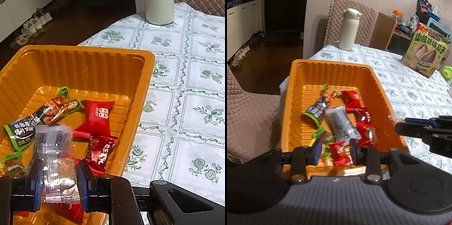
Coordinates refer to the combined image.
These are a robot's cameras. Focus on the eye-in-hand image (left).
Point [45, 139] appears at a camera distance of 29.0 centimetres.
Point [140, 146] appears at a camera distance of 29.8 centimetres.
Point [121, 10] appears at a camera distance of 232.8 centimetres.
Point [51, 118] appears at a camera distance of 32.0 centimetres.
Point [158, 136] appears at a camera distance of 30.5 centimetres.
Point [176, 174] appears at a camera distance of 26.7 centimetres.
